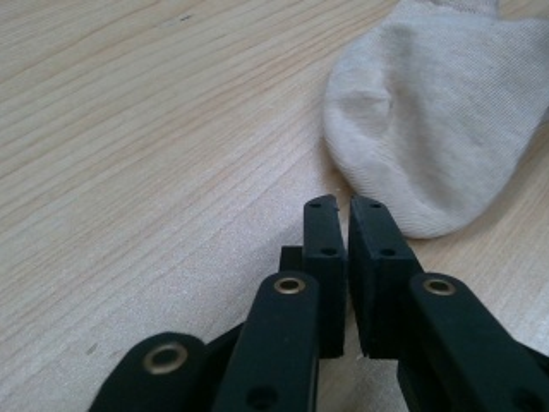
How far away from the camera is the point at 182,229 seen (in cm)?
12.2

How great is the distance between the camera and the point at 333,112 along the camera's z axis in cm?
12.3

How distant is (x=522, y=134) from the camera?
0.358ft

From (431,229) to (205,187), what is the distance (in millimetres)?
76

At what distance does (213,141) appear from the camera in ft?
0.459

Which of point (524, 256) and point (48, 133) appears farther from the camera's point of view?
point (48, 133)

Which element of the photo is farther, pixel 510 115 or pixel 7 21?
pixel 7 21

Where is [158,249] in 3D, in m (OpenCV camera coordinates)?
(-0.036, 0.014, 0.118)

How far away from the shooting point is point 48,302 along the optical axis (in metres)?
0.111

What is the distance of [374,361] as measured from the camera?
10.0 cm

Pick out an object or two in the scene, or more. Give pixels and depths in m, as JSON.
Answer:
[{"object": "sock", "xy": [448, 110], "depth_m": 0.116}]

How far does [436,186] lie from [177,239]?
0.274ft

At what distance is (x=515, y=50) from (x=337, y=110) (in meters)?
0.064

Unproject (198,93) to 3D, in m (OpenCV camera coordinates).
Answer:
(-0.030, -0.045, 0.153)

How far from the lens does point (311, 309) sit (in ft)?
0.204

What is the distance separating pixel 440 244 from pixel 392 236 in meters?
0.047

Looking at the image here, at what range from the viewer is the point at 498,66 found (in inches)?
4.59

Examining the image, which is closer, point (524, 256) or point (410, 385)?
point (410, 385)
